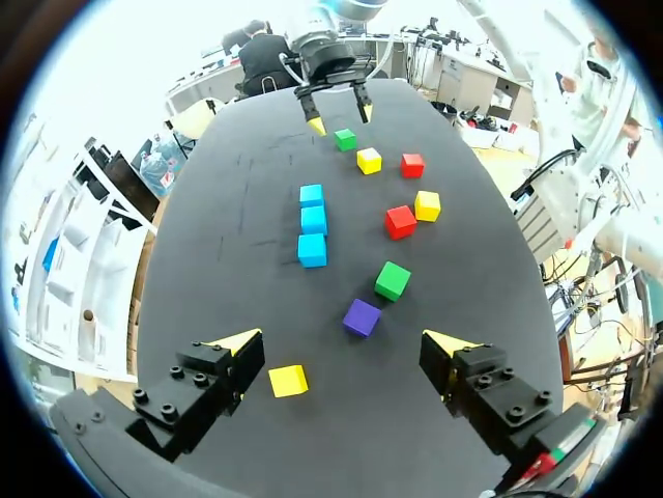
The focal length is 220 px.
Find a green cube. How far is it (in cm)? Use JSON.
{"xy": [392, 279], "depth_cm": 23.1}
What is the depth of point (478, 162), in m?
0.360
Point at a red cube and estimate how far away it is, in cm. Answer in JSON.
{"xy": [399, 222], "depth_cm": 26.4}
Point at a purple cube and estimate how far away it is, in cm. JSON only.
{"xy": [363, 316], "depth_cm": 21.4}
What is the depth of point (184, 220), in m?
0.333
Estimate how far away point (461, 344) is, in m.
0.080
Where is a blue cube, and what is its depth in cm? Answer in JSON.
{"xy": [312, 249], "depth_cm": 25.3}
